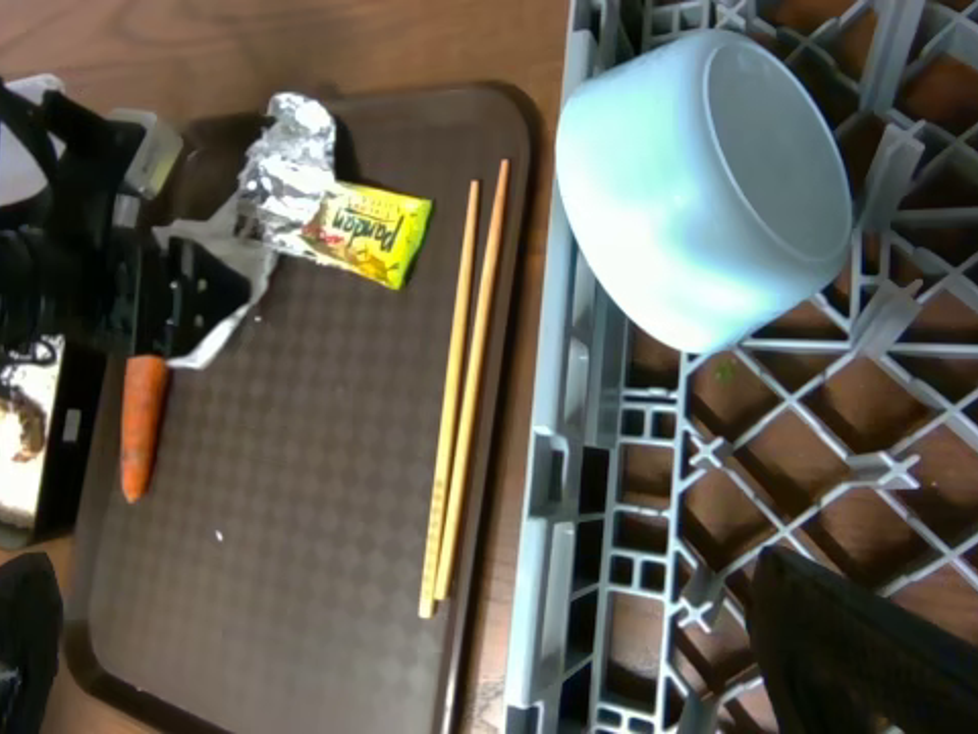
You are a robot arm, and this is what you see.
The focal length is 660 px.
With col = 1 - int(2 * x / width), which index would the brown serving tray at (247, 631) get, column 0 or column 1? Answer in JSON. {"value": "column 1"}
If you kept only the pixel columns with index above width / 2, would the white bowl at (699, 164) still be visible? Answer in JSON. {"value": "yes"}
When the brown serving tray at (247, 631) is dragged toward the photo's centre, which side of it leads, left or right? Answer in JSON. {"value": "right"}
